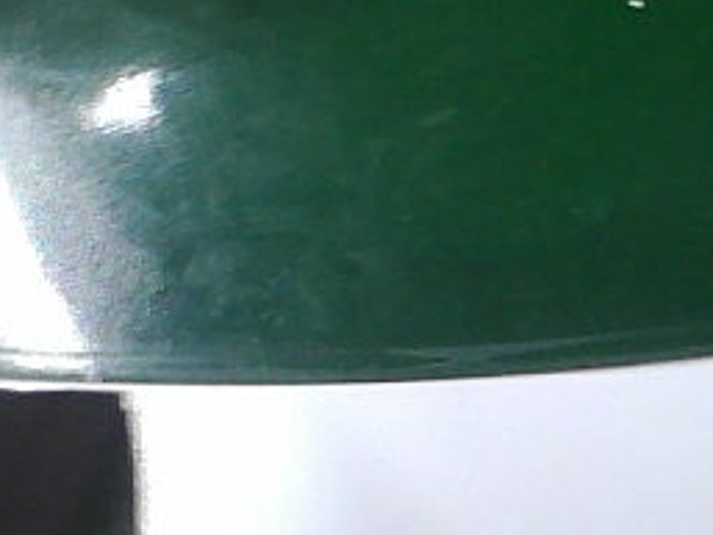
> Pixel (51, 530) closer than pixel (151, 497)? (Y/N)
Y
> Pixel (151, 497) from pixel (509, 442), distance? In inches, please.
3.1
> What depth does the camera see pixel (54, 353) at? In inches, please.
12.0
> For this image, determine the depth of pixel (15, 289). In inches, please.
12.2
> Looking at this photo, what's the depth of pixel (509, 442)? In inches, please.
12.0
